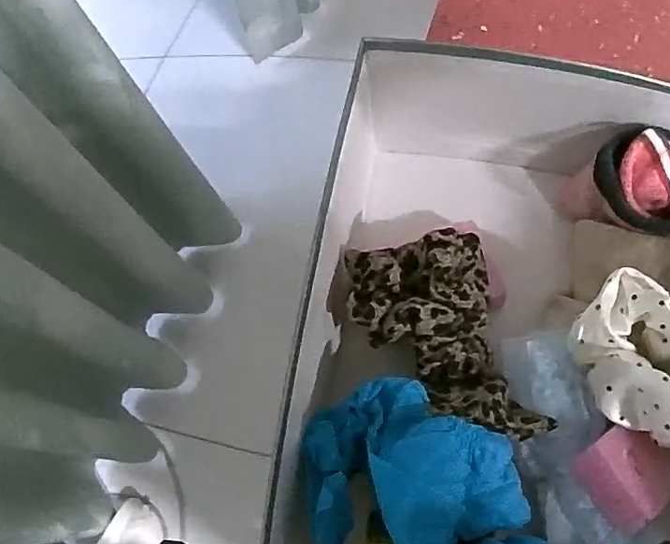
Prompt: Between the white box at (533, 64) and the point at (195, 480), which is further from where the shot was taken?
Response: the point at (195, 480)

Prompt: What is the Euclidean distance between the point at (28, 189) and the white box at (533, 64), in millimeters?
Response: 480mm

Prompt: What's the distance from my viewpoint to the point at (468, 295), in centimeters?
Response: 25cm

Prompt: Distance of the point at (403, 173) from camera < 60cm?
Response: yes

